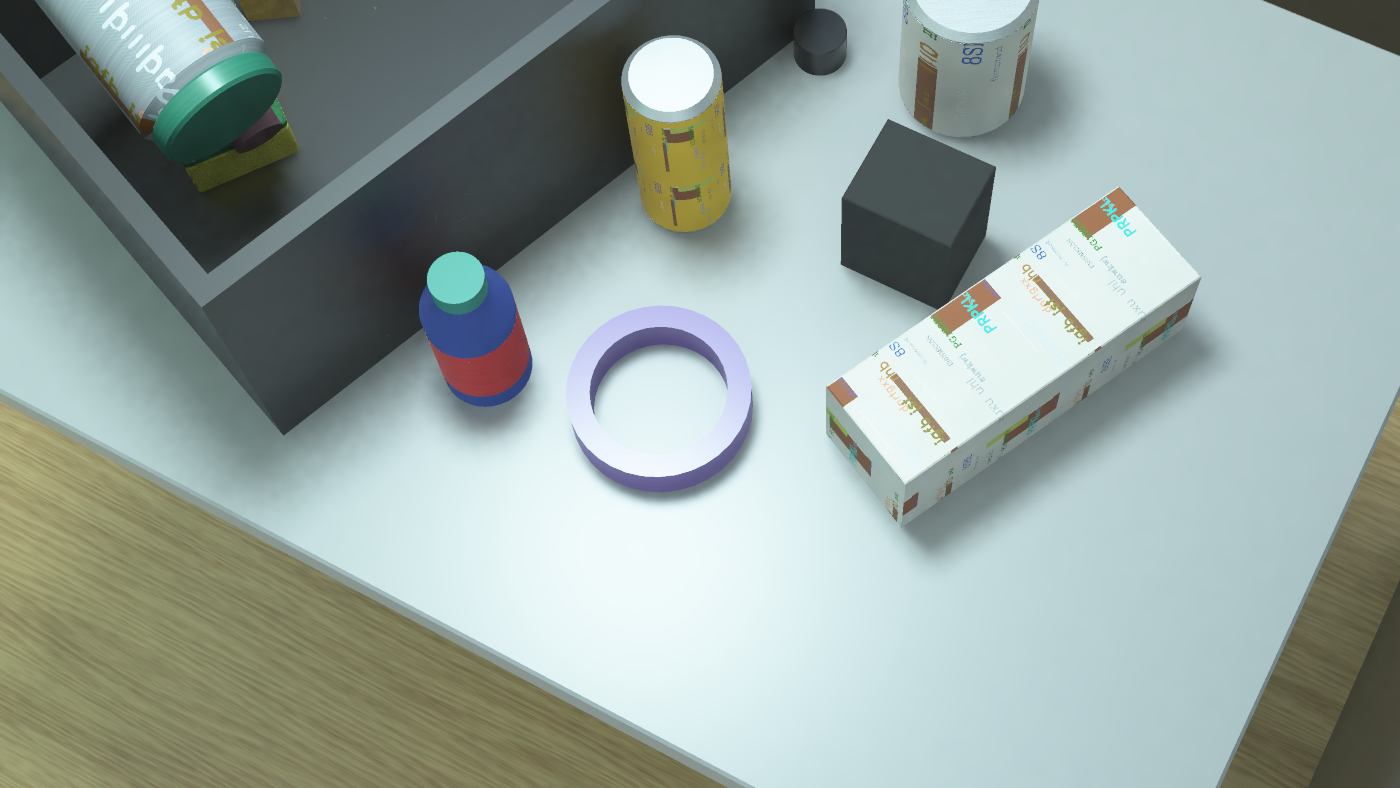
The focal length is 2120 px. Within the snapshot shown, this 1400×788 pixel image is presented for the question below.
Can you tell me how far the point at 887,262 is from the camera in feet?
3.87

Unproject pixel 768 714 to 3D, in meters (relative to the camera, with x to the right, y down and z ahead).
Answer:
(0.036, 0.168, 1.116)

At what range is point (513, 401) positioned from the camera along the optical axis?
3.916ft

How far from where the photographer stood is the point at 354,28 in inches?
50.85

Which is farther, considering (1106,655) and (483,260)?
(483,260)

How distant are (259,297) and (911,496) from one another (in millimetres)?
351

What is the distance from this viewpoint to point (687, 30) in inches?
46.21

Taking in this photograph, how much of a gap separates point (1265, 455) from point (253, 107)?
581mm

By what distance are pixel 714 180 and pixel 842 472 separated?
17.7 centimetres

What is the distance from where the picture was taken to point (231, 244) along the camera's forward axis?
1.24 metres

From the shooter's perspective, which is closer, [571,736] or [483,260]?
[483,260]

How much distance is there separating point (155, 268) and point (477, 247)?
0.18 meters

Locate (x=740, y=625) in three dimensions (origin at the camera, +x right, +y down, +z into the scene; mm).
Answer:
(22, 124, 1136)

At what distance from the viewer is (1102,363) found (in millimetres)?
1140

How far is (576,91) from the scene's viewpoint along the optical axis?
1137mm

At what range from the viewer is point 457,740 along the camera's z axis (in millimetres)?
1748

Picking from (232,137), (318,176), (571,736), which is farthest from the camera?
(571,736)
